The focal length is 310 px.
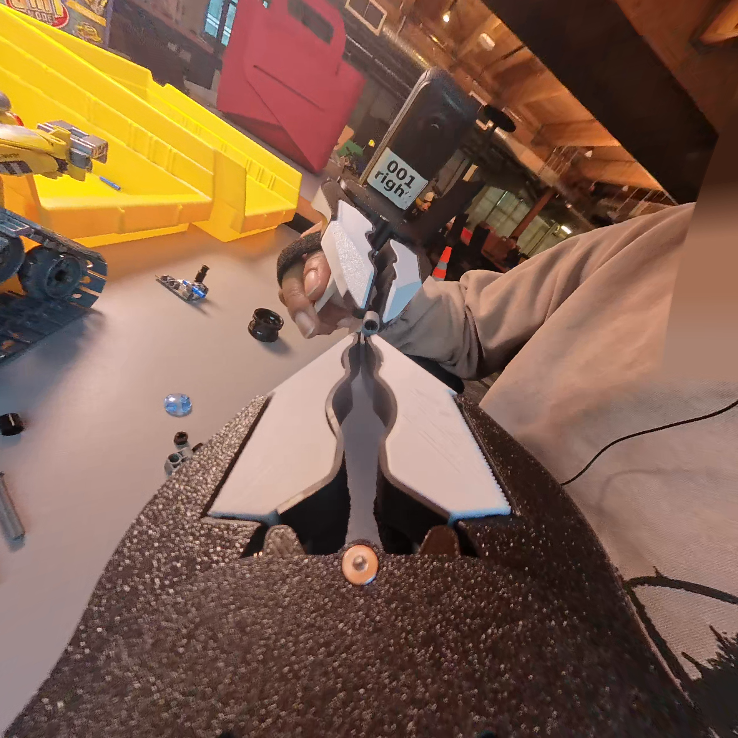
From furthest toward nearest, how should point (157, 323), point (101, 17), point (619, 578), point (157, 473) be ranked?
point (101, 17) > point (157, 323) > point (619, 578) > point (157, 473)

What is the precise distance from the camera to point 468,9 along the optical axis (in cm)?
421.2

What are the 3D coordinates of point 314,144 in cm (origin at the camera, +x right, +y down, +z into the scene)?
(-15.4, -63.1, 86.9)

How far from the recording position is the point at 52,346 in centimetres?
19.3

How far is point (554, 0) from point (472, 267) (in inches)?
93.16

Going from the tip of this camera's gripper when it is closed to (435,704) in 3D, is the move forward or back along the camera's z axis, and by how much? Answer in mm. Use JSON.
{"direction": "back", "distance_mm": 114}

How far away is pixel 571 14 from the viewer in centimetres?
285.4

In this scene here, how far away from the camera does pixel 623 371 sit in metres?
0.247

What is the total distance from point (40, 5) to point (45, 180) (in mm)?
272

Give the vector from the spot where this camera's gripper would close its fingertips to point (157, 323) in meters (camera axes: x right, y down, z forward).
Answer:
(-0.172, -0.022, 0.100)

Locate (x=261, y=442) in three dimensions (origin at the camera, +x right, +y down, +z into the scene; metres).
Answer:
(-0.028, 0.019, 0.080)

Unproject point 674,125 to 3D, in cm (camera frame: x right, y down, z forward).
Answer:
(316.3, -252.2, 320.2)

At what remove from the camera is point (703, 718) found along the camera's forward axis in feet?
0.507

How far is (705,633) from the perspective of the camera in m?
0.160

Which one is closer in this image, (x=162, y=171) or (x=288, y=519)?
(x=288, y=519)

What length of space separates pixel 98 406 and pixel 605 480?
341 millimetres

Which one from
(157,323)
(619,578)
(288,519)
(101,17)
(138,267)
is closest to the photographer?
(288,519)

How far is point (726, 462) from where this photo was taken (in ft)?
0.597

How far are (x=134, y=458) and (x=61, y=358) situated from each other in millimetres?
84

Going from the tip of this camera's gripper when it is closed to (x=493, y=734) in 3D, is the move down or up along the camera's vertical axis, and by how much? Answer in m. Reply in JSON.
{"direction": "down", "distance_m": 0.058}

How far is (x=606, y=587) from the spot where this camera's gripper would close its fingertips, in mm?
119

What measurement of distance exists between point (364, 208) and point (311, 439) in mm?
184

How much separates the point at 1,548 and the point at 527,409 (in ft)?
1.152

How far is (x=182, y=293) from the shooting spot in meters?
0.291

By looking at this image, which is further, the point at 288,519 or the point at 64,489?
the point at 64,489

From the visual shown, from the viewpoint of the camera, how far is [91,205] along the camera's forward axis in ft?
0.764
